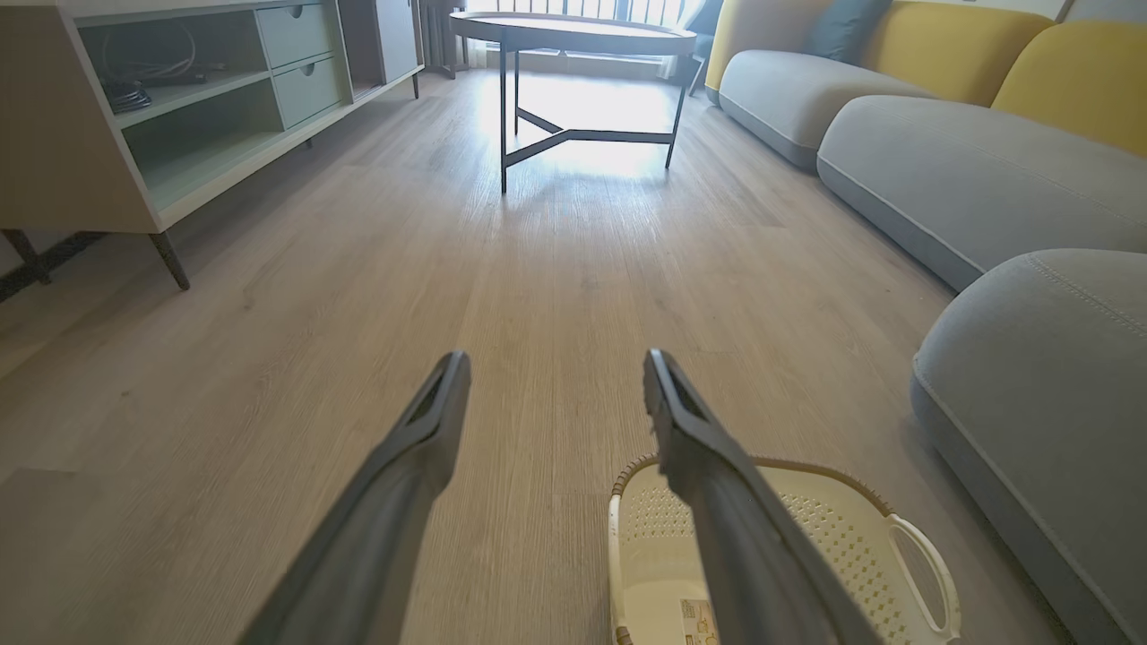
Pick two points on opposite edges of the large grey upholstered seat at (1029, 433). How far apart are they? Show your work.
Real size ≈ 39.1 cm
Edge pixels: (1029, 253), (1029, 572)
Apparent size = 572 − 253 = 319 px
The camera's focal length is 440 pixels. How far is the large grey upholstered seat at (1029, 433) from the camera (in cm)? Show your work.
Distance = focal length × real size / apparent size = 440 × 39.1 / 319 = 53.9 cm
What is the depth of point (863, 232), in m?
1.331
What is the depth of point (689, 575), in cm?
51.1
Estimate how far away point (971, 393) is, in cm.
56.4
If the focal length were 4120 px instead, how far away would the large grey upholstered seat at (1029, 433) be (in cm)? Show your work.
Distance = focal length × real size / apparent size = 4120 × 39.1 / 319 = 505.0 cm
